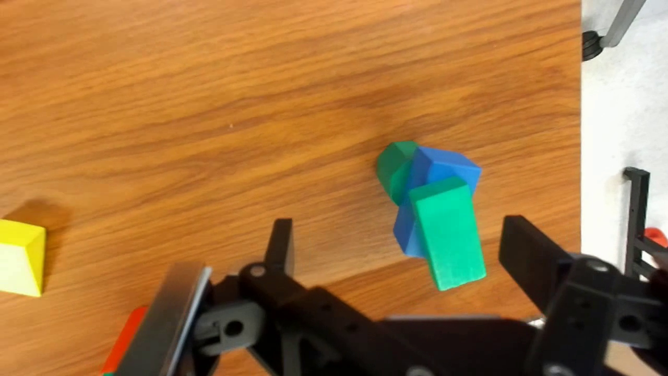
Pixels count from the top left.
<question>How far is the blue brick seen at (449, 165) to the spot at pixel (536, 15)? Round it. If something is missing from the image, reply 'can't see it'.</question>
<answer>around 12 centimetres</answer>
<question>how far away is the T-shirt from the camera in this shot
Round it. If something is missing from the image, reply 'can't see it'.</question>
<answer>can't see it</answer>
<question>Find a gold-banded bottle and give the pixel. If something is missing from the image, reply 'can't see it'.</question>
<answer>can't see it</answer>
